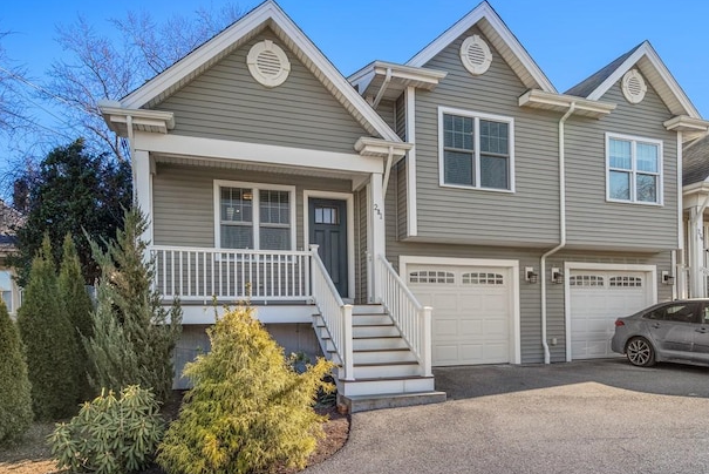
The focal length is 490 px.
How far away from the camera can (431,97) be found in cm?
956

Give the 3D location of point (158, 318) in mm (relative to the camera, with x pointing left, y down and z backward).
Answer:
(2592, 1078, -6474)

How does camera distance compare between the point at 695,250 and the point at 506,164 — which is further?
the point at 695,250

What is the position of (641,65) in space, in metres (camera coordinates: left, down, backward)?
(-6.64, -3.98, -11.34)

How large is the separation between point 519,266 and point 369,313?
4279mm

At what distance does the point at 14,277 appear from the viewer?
1099 centimetres

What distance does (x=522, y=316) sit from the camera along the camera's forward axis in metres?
10.7

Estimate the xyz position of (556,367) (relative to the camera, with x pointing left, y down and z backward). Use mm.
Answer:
(-4085, 2648, -9970)

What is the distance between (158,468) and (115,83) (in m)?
15.5

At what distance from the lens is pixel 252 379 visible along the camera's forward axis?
4709 millimetres

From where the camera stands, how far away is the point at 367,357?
7157 millimetres

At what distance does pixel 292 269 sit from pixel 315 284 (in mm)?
527

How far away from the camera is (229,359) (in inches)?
189

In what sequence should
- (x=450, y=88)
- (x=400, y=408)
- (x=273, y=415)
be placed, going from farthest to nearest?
(x=450, y=88) → (x=400, y=408) → (x=273, y=415)

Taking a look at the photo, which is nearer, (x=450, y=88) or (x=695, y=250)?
(x=450, y=88)

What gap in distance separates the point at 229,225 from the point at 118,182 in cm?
341

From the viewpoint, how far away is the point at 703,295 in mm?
12253

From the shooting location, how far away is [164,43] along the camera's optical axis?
18.0 meters

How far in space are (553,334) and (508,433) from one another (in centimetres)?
607

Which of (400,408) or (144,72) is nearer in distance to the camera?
(400,408)

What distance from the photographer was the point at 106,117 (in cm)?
721

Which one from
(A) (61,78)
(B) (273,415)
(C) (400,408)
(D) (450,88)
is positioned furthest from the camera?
(A) (61,78)

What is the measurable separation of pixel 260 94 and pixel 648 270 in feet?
32.7
